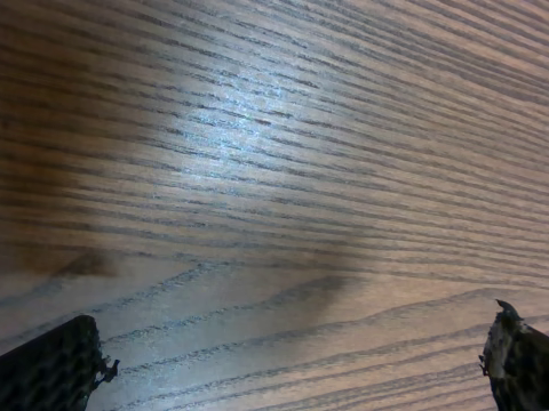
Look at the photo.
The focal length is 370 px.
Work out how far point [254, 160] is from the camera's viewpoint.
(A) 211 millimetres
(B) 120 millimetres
(B)
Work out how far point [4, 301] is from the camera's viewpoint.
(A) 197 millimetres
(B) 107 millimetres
(B)
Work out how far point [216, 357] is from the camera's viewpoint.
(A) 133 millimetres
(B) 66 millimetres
(A)
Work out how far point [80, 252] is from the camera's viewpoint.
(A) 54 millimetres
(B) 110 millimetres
(B)
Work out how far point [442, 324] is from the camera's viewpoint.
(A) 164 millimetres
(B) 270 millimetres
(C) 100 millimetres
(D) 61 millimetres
(A)
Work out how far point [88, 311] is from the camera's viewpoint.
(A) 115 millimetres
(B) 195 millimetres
(A)
